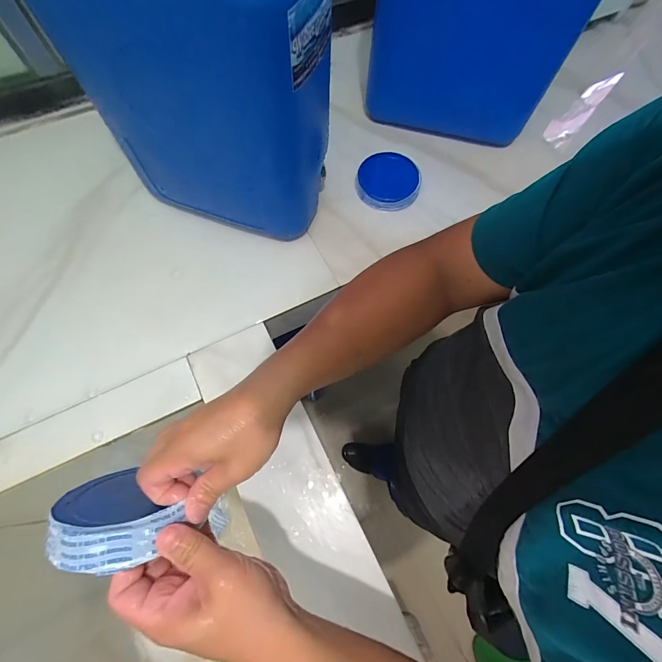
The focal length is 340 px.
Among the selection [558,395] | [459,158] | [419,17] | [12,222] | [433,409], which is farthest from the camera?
[459,158]

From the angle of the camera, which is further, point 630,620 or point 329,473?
point 329,473

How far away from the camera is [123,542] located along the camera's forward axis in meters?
0.248

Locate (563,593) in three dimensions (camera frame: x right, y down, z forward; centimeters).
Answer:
(14.4, 16.3, 21.1)

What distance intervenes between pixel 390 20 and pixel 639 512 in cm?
64.6

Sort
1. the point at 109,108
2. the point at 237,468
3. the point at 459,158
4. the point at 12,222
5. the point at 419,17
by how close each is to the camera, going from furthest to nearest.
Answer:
the point at 459,158 → the point at 12,222 → the point at 419,17 → the point at 109,108 → the point at 237,468

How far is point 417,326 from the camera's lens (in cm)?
33.3

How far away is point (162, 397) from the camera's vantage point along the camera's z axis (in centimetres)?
50.6

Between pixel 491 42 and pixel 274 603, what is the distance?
835mm

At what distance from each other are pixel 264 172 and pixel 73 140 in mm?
423

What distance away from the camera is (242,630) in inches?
9.55

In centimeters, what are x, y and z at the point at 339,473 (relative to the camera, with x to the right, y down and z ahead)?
(3.4, 53.3, 127.5)

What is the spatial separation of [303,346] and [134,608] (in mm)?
223

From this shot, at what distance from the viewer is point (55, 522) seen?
254mm

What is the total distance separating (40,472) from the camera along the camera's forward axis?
0.461 m

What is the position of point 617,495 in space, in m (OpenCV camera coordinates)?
(0.160, 0.092, 0.191)

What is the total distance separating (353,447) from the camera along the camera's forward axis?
131.0 centimetres

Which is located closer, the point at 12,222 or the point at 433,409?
the point at 433,409

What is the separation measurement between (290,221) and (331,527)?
0.476 metres

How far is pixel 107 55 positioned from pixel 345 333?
413mm

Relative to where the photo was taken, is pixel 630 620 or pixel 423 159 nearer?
pixel 630 620

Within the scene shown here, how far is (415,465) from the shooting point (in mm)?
415

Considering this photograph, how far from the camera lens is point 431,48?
1.901ft
